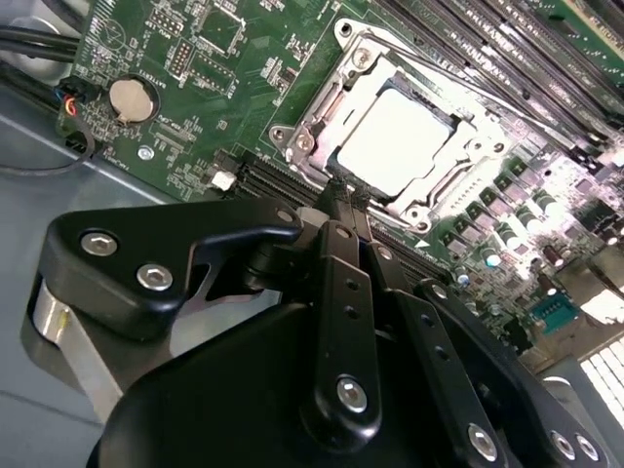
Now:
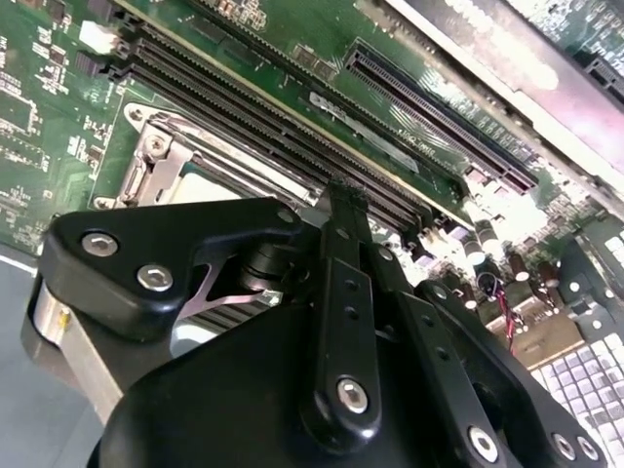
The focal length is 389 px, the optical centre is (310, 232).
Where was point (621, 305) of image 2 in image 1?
out of view
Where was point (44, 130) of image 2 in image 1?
[244, 50]
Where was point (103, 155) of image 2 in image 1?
[296, 77]
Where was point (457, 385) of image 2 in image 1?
on the gripper
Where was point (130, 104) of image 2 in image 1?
[341, 20]
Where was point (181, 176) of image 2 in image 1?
[378, 95]
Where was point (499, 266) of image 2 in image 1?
out of view
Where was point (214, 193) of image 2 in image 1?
[406, 112]
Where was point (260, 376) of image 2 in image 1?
on the gripper
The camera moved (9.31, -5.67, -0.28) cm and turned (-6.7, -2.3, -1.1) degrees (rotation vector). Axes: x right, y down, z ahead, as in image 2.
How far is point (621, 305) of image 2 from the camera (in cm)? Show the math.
In image 1: out of view, so can't triangulate
Depth ~ 15.9 cm
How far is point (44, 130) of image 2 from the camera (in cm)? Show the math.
In image 1: (244, 50)
Lens distortion: small
With the camera's turn undone = (244, 50) rotated by (6.7, 2.3, 1.1) degrees = (260, -9)
Disparity in x = 260 - 44 = 216 px
Pixels from centre = 260 - 310 = -50 px
Depth = (focal length * move right - pixels from centre * move ahead) / disparity = (389 * 9.31 - (-50) * (-0.28)) / 216 = (3621.59 - 14) / 216 = 3607.59 / 216 = 16.7 cm
